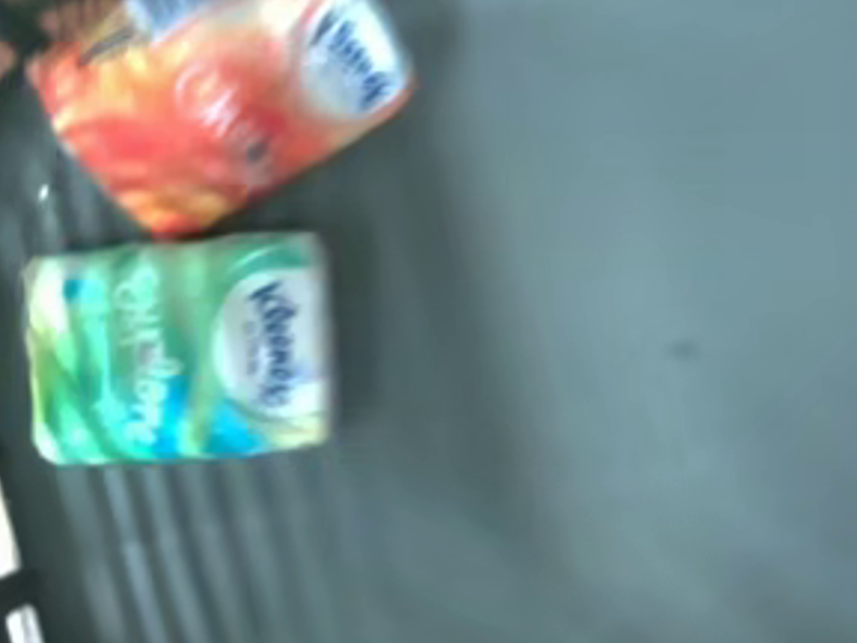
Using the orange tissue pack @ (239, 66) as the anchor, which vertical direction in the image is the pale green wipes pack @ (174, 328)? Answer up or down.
down
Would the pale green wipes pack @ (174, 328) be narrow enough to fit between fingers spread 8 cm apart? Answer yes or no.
yes
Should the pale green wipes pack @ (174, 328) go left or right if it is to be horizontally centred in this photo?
right
